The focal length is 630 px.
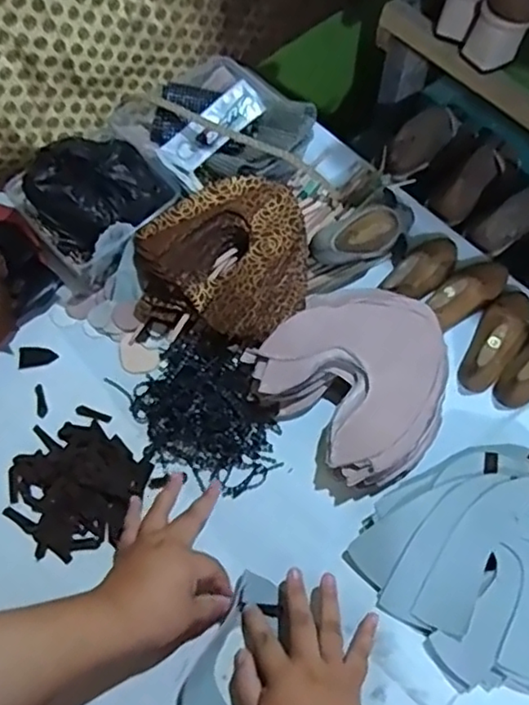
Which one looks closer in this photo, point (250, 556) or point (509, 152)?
point (250, 556)

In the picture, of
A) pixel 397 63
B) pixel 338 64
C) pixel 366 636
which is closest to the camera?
pixel 366 636

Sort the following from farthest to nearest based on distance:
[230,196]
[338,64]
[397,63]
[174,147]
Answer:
[338,64], [397,63], [174,147], [230,196]

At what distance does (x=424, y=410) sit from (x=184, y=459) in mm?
250

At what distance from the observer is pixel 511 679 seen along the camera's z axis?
562 millimetres

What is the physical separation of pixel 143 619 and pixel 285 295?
0.348 m

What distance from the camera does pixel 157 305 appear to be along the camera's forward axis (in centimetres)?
70.1

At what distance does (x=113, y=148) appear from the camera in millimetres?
743

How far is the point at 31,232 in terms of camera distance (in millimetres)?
747

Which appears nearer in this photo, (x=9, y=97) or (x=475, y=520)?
(x=475, y=520)

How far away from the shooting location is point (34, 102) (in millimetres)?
783

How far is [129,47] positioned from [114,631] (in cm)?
70.0

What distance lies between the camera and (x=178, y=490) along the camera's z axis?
1.990 ft

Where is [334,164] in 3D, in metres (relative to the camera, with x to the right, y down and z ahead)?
(0.093, -0.253, 0.863)

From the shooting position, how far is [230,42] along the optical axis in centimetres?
92.9

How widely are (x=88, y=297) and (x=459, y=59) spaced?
543mm

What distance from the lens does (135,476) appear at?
25.08 inches

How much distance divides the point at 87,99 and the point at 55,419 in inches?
17.20

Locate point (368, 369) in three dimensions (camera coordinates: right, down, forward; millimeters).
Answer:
(106, 17, 649)

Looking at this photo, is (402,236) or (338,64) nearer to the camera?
(402,236)

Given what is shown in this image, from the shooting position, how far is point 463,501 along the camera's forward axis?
0.608m

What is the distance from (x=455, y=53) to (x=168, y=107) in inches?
14.21

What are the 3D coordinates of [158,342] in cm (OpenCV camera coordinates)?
(-12.1, -1.1, 71.4)
